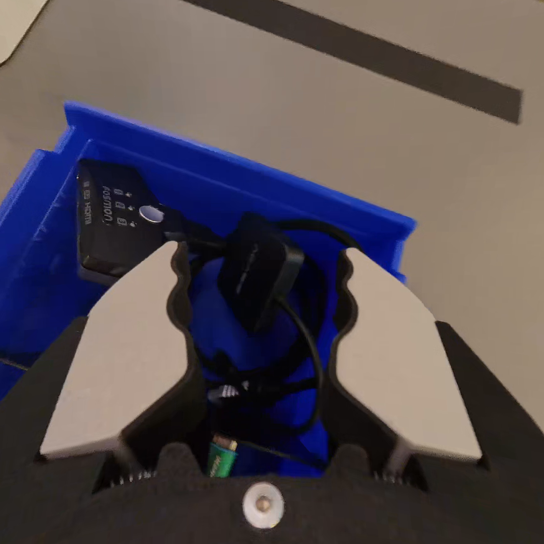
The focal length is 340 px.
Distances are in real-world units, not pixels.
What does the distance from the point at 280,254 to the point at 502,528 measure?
0.477 feet

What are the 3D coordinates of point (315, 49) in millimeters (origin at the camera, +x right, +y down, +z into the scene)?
(45, -231, 354)

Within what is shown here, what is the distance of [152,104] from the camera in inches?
12.32

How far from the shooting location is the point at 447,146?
342 millimetres

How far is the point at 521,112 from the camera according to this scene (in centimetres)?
36.5

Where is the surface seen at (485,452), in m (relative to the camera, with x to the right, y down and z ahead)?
(0.038, 0.032, 0.061)

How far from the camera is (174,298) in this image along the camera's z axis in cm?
9.5

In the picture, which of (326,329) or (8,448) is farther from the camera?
(326,329)

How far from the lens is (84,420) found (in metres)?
0.063

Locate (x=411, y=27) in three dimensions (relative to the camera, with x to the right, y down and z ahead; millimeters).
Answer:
(154, -269, 379)

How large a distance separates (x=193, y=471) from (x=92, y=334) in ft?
0.145

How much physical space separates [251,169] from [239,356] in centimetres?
14.2

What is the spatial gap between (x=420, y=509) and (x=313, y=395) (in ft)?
0.548

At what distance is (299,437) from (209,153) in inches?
7.00

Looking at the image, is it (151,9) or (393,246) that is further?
(151,9)

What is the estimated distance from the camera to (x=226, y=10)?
0.353 m

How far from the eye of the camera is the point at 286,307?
19.3cm

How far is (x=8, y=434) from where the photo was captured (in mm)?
60

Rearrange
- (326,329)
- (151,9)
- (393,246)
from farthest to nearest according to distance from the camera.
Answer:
(151,9), (326,329), (393,246)

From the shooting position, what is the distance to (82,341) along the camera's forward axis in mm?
80

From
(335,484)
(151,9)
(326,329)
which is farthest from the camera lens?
(151,9)

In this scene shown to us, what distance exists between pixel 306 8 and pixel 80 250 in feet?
1.206
